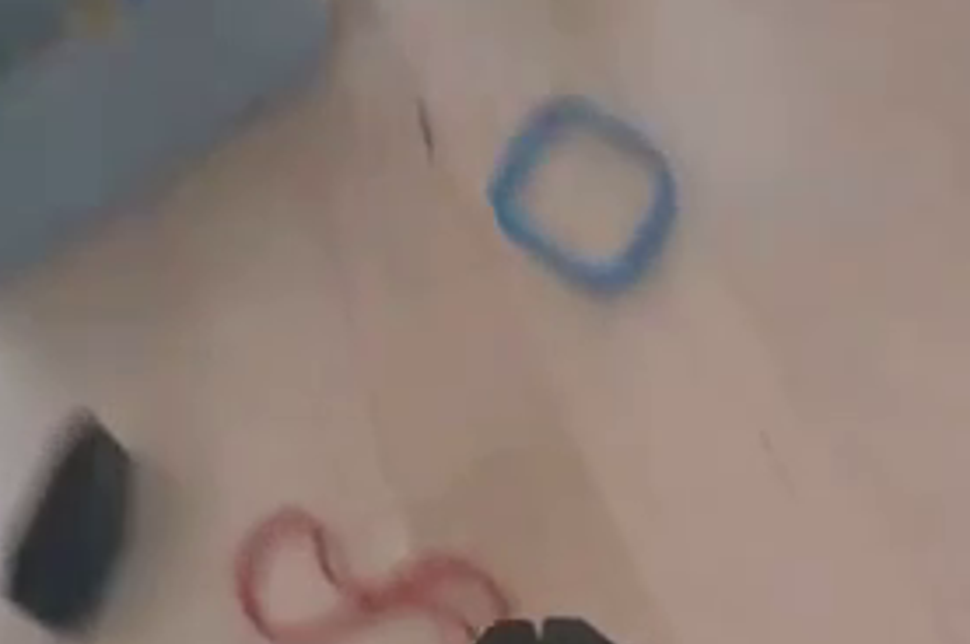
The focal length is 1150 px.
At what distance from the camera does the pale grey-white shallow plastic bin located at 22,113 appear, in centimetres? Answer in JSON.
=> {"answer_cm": 37.3}
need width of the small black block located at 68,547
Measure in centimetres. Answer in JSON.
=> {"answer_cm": 2.5}
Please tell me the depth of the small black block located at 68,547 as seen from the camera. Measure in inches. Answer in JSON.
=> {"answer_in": 12.0}
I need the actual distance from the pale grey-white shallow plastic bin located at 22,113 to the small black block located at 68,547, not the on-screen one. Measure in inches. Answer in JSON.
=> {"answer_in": 6.3}
